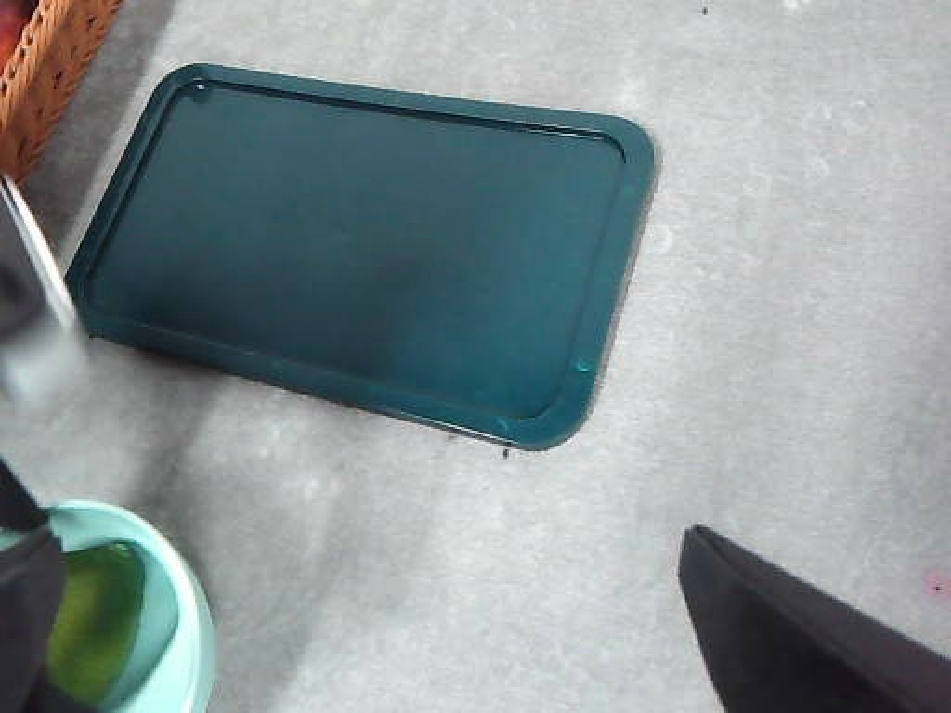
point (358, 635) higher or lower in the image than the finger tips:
Lower
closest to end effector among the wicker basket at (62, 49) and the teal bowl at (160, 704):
The teal bowl
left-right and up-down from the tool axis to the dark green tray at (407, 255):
Right 2 cm, down 3 cm
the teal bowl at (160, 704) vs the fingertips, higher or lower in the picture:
Lower
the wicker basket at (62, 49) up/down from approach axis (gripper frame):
Up 6 cm
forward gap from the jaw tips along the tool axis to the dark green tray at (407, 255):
28 cm
